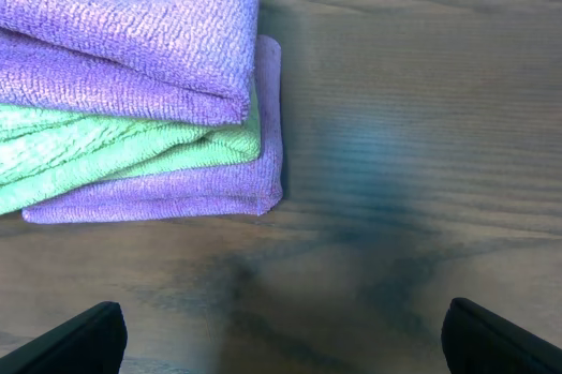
**Tapping the purple cloth at x=135, y=58 on its left edge sends it which way, toward the centre or away from the centre of the image?**
toward the centre

**Nudging the purple cloth at x=135, y=58 so it sits nearer the image's vertical centre line means moving it which way, right or left?**
right

